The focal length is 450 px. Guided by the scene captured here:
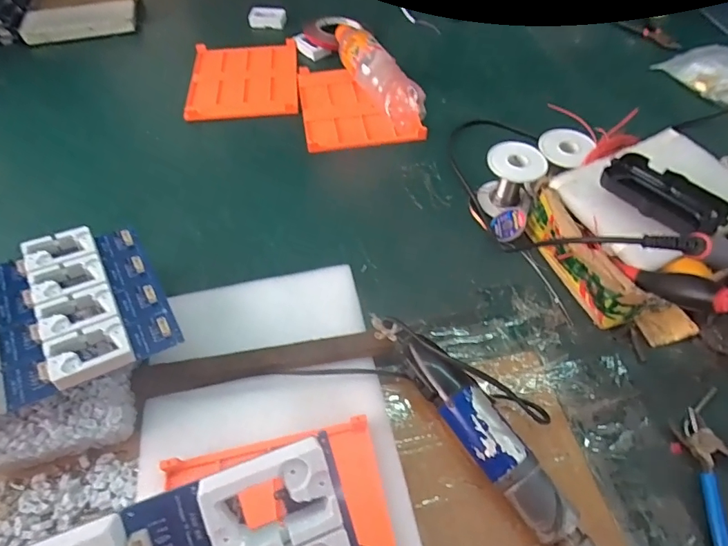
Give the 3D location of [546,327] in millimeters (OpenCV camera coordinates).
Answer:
(185, 56, 455)

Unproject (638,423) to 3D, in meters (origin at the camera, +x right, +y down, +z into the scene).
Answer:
(0.244, 0.134, 0.399)

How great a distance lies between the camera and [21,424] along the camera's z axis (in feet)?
1.20

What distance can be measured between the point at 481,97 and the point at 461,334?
40.1 cm

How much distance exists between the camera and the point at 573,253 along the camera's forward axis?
45.2 centimetres

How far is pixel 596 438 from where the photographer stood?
1.289 ft

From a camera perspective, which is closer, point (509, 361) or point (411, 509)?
point (411, 509)

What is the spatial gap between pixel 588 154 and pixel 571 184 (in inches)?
2.98

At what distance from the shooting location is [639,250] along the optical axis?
42.1 centimetres

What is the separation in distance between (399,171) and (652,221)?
0.968 ft

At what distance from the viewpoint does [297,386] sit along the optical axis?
40.9 centimetres

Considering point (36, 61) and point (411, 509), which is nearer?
point (411, 509)

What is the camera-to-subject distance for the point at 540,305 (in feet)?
1.54

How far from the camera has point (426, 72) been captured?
721 millimetres

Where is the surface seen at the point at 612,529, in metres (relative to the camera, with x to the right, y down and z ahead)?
(0.194, 0.200, 0.350)

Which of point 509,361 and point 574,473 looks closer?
point 574,473

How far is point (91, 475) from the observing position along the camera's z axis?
0.37m

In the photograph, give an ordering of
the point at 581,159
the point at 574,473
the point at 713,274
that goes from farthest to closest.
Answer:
the point at 581,159
the point at 713,274
the point at 574,473

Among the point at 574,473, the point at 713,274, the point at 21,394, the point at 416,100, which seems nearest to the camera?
the point at 21,394

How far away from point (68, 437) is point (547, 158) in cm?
54.0

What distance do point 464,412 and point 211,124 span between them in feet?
1.74

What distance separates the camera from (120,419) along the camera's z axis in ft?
1.22

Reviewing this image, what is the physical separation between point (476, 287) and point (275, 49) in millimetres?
546
